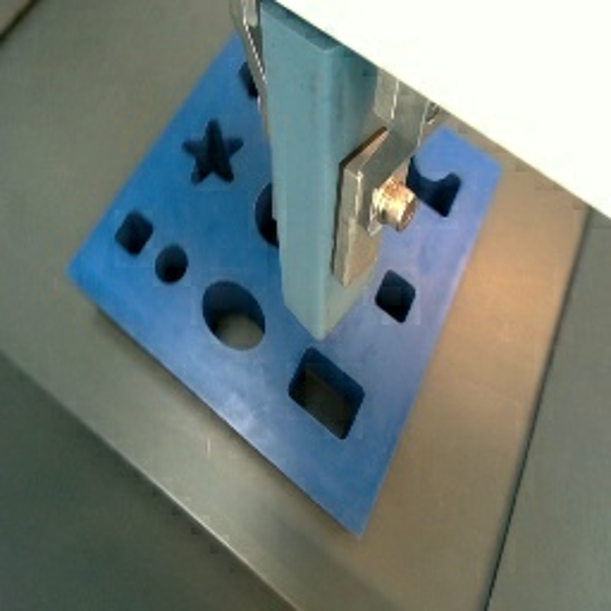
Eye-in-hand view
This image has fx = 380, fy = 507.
Please determine how far apart the surface at 301,94 and the surface at 371,168 are. Use a full sentence.
=> The distance of the surface at 301,94 from the surface at 371,168 is about 2.6cm.
Please determine how far apart the surface at 361,373 and the surface at 120,476 are. Use a full sentence.
=> The distance of the surface at 361,373 from the surface at 120,476 is about 16.8cm.
Please determine how far apart the surface at 595,344 and the surface at 502,404 are. Use a full sentence.
=> The distance of the surface at 595,344 from the surface at 502,404 is about 7.5cm.
Need the closer of the surface at 371,289 and the surface at 301,94 to the camera. Use a full sentence.
=> For the surface at 371,289 versus the surface at 301,94, closer to the camera is the surface at 301,94.
Who's farther from the camera here, the surface at 595,344 or the surface at 361,373? Use a full sentence.
=> Of the two, the surface at 595,344 and the surface at 361,373, the farther is the surface at 595,344.
